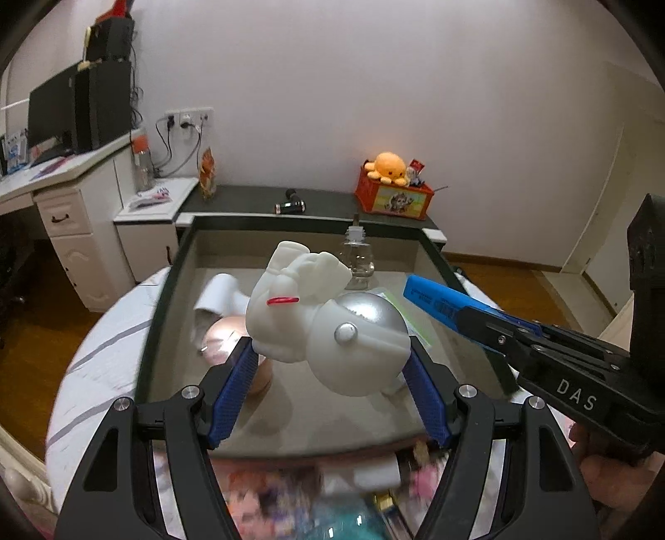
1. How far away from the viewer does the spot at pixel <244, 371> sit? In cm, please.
9.4cm
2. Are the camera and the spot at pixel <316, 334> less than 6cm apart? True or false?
False
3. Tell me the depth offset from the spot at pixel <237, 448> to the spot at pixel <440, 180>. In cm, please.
115.1cm
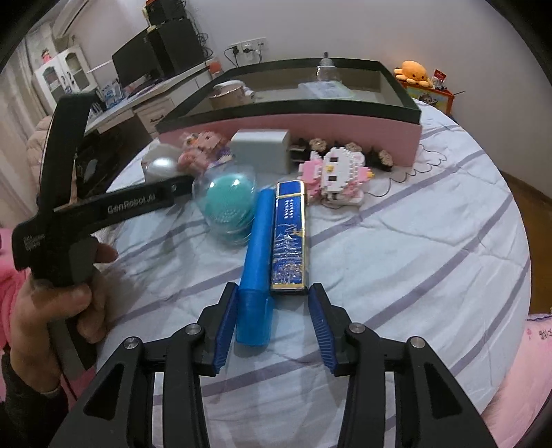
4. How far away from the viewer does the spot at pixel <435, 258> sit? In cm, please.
11.2cm
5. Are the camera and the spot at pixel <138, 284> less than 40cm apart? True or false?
True
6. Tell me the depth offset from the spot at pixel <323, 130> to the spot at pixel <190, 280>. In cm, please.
-2.2cm
